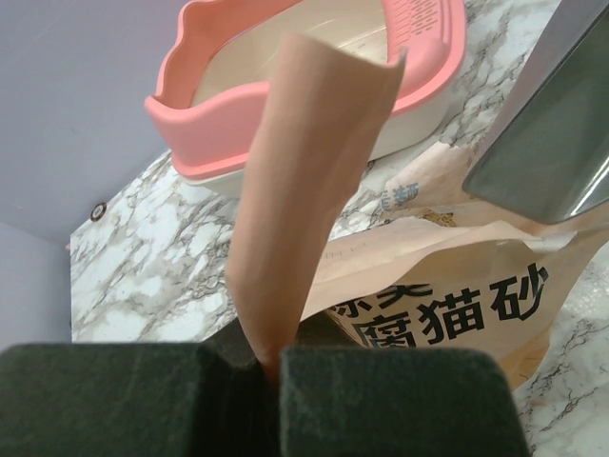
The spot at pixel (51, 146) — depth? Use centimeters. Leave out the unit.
60.7

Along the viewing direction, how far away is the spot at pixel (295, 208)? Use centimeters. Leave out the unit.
6.7

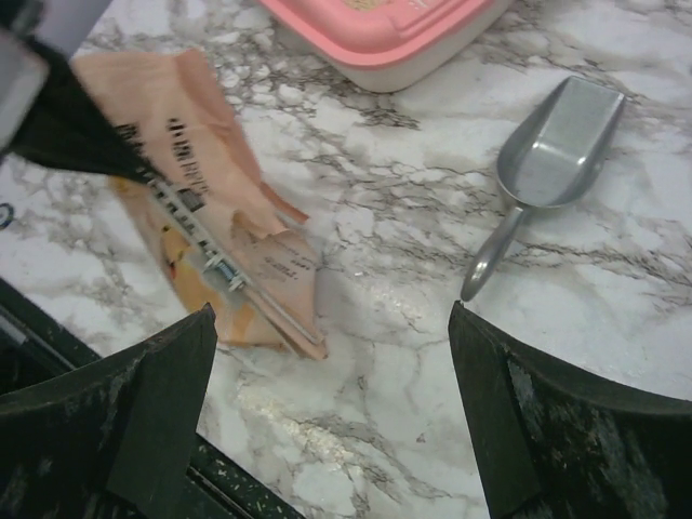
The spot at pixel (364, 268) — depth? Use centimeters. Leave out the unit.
41.6

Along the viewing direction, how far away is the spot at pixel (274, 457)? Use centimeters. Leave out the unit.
38.6

